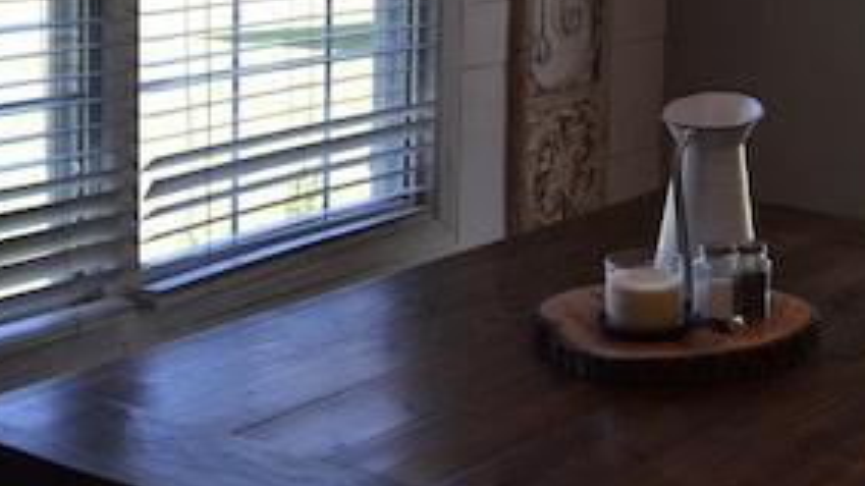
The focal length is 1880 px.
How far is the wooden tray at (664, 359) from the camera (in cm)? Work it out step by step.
Opposite edges: (533, 328), (816, 339)
Actual size ≈ 37.2 cm
Apparent size = sqrt((816 - 533)^2 + (339 - 328)^2) = 283 px
Depth = focal length * actual size / apparent size = 1880 * 37.2 / 283 = 247.1 cm
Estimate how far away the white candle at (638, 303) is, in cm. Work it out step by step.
Opposite edges: (603, 298), (684, 298)
Actual size ≈ 10.8 cm
Apparent size = 684 - 603 = 81 px
Depth = focal length * actual size / apparent size = 1880 * 10.8 / 81 = 250.7 cm
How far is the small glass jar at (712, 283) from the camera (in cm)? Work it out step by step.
Opposite edges: (714, 246), (716, 327)
Actual size ≈ 10.9 cm
Apparent size = sqrt((716 - 714)^2 + (327 - 246)^2) = 81 px
Depth = focal length * actual size / apparent size = 1880 * 10.9 / 81 = 253.0 cm
